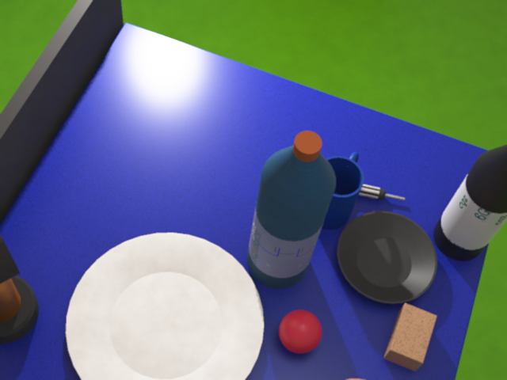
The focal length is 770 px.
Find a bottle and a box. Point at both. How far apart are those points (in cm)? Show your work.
Bottle: at (290, 212), depth ≈ 88.7 cm
Box: at (410, 337), depth ≈ 102.5 cm
Difference in the image plane ≈ 23.7 cm
Depth difference = 102.5 − 88.7 = 13.8 cm
Total distance = √(difference in the image plane² + depth difference²) = √(23.7² + 13.8²) = 27.4 cm
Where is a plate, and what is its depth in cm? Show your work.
Location: (386, 257)
Edge pixels: (341, 234), (432, 279)
Span in the image = √((432 − 341)² + (279 − 234)²) = 102 px
Actual span ≈ 14.1 cm
Depth = focal length × actual span ÷ span in the image = 770 × 14.1 ÷ 102 = 106.4 cm
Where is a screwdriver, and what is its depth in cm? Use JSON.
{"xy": [376, 193], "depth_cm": 115.6}
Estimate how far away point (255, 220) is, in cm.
97.9
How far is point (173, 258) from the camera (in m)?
1.085
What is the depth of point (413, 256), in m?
1.120
